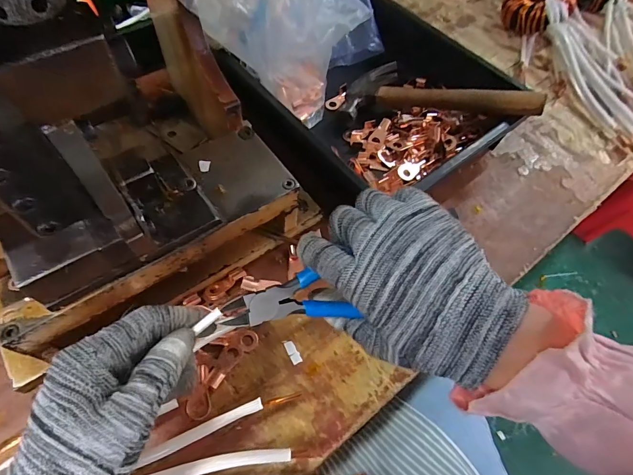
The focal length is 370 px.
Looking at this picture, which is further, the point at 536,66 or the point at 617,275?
the point at 617,275

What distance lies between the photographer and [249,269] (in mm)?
368

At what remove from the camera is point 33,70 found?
5.37 inches

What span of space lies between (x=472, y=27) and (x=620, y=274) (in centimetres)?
93.5

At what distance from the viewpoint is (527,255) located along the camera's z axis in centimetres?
40.3

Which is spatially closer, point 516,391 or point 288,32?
point 516,391

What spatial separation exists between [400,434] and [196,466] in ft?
1.13

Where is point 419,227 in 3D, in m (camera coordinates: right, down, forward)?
(0.058, -0.006, 0.219)

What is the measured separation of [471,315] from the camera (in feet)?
0.68

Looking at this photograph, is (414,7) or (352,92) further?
(414,7)

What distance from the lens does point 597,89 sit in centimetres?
53.0

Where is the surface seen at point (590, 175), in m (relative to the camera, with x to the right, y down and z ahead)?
(0.329, -0.075, 0.473)

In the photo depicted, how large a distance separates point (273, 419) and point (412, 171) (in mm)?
288

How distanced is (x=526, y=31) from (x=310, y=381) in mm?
603

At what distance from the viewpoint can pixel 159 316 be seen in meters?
0.21

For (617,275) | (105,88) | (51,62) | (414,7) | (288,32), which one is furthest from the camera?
(617,275)

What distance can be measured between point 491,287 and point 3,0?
0.26m

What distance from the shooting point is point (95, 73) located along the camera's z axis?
0.498 ft

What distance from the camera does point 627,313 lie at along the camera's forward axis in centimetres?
115.1

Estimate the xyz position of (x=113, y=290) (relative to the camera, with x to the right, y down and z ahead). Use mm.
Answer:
(-150, 39, 264)

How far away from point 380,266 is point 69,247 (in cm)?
19.4

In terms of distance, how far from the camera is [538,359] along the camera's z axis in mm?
192

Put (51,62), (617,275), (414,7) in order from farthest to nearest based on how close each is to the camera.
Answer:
(617,275), (414,7), (51,62)
